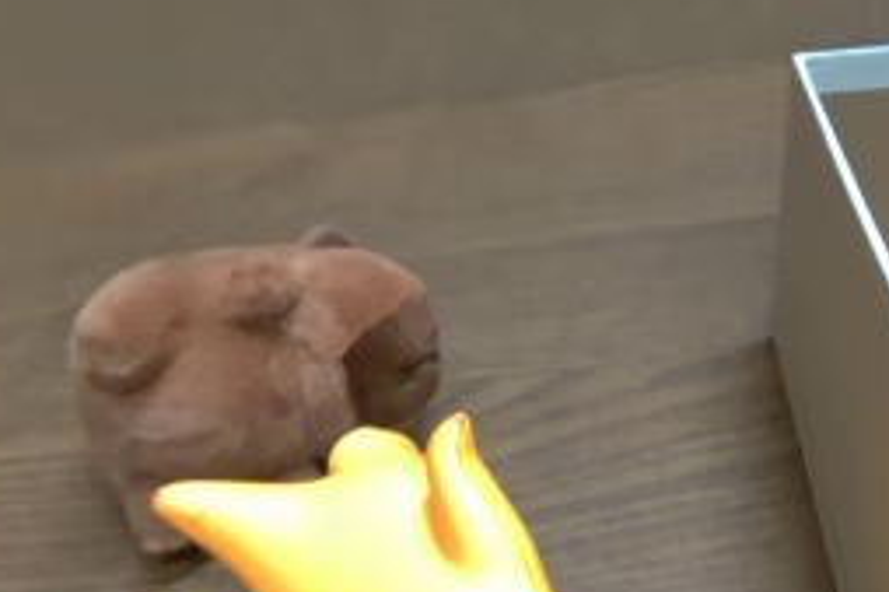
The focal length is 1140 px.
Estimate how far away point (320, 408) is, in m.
0.333
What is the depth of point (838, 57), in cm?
32.9
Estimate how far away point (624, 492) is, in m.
0.341
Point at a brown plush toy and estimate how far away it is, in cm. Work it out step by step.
Location: (253, 348)
Endpoints: (89, 444), (407, 273)
Size in pixels = sqrt((407 - 89)^2 + (444 - 273)^2) = 361 px
True size ≈ 10.6 cm
Depth = focal length * true size / size in pixels = 1140 * 10.6 / 361 = 33.5 cm
